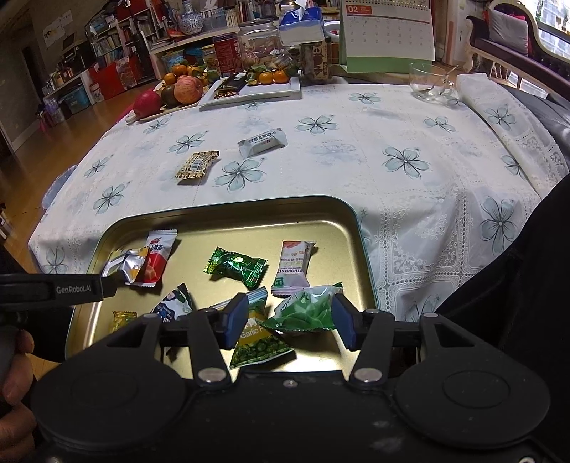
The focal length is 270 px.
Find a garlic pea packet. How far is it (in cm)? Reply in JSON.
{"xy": [258, 342], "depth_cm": 19.5}
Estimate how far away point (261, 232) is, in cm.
29.7
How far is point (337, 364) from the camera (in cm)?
19.9
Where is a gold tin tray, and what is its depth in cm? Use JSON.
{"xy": [231, 208], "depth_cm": 29.0}
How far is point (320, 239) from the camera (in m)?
0.28
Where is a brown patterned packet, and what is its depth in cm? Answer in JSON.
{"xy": [197, 165], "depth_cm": 38.0}
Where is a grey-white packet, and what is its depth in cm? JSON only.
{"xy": [262, 142], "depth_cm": 40.0}
